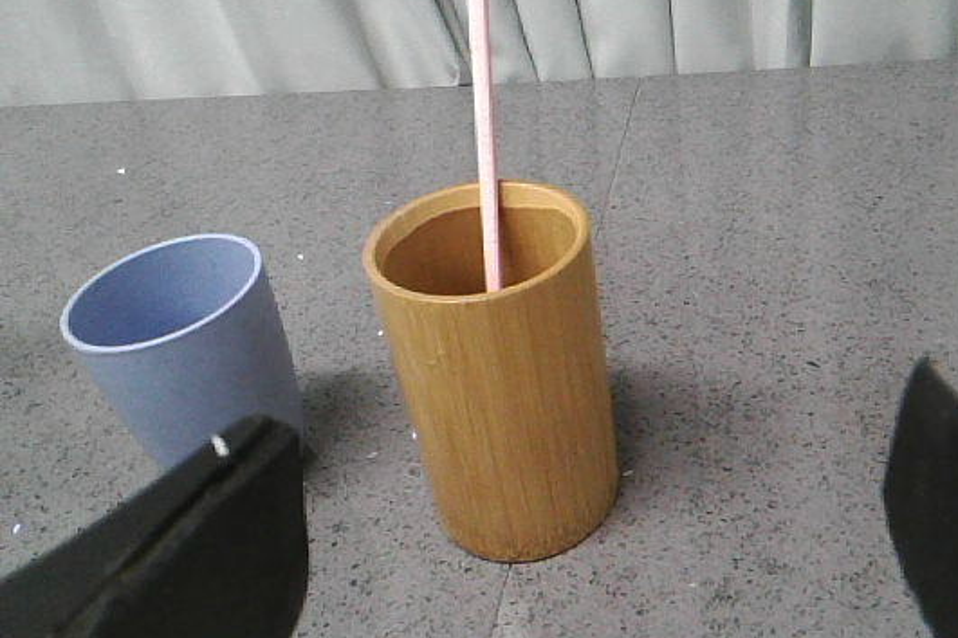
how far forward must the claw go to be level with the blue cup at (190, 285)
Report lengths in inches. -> 10.5 inches
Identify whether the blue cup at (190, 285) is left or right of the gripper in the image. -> left
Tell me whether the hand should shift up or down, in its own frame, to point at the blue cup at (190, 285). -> down
